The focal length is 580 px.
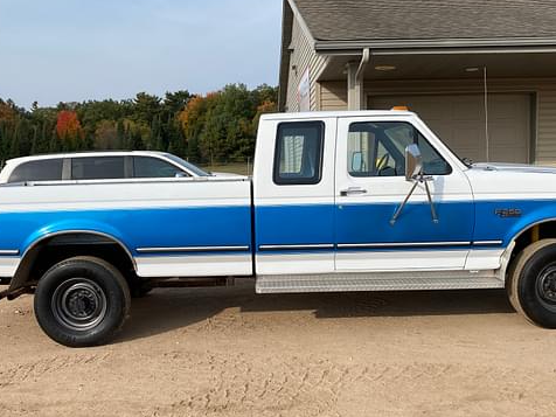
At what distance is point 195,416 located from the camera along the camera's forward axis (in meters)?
3.90

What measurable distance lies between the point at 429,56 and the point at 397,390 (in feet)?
20.4

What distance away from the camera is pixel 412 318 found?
5.86 metres

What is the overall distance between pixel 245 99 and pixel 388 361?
6917 cm

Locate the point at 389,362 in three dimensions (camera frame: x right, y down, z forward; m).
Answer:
(0.90, 1.25, 4.71)

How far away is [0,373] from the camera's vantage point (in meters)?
4.75

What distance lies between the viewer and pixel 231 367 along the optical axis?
472 cm

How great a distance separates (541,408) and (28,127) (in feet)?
197

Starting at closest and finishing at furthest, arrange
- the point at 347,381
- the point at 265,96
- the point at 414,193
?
the point at 347,381, the point at 414,193, the point at 265,96

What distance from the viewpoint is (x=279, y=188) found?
5236mm

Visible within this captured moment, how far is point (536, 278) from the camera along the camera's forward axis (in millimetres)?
5266

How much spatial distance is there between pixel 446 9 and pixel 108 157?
6.61 metres

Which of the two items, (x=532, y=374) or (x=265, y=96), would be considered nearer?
(x=532, y=374)

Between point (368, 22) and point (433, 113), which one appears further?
point (433, 113)

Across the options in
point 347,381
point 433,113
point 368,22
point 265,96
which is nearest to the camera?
point 347,381

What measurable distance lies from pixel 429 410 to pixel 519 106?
31.2ft

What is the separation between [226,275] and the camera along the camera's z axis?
528 centimetres

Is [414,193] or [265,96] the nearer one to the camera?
[414,193]

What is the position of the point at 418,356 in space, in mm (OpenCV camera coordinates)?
(1170, 1233, 4822)

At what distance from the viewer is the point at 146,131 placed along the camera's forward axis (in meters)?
69.1

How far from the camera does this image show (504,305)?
6269mm

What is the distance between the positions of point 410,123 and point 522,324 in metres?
2.23

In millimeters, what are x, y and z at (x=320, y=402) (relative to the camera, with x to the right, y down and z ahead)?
(297, 1349, 4037)
